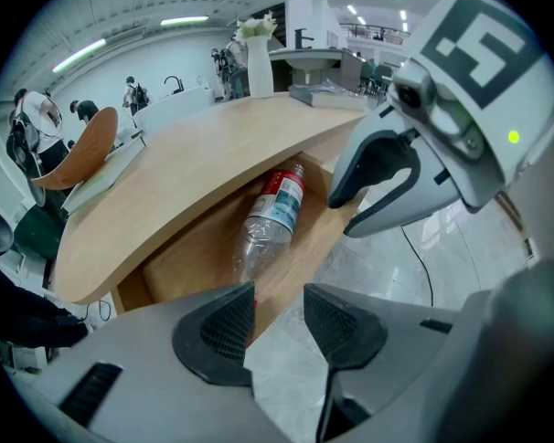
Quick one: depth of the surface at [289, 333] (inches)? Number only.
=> 15.6
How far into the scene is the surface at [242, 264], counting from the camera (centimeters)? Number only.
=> 12.9
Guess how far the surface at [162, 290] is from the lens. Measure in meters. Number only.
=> 0.141
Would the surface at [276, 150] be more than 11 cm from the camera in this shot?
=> yes
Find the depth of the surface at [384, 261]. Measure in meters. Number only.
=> 0.511
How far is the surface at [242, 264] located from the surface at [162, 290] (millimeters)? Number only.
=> 127
